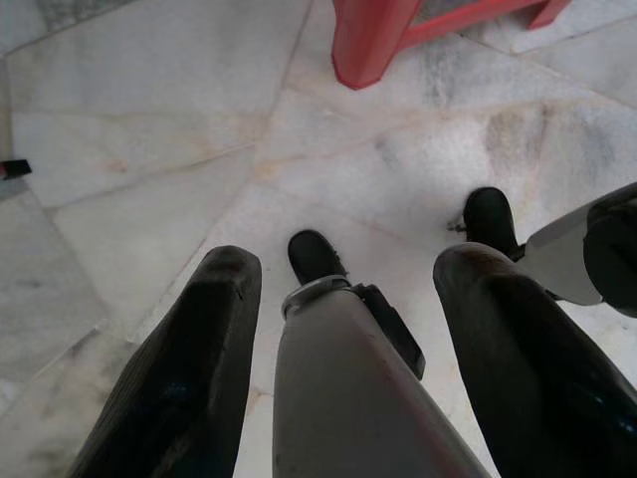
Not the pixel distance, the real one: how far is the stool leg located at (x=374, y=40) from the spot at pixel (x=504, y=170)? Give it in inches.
12.2 inches
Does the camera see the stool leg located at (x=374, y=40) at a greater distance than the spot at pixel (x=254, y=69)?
no
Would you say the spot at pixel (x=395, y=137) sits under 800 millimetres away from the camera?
yes
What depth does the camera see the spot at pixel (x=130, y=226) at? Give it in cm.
63.3 centimetres
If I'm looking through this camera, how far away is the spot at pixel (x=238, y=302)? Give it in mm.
76 millimetres
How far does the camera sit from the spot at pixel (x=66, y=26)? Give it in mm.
600 millimetres
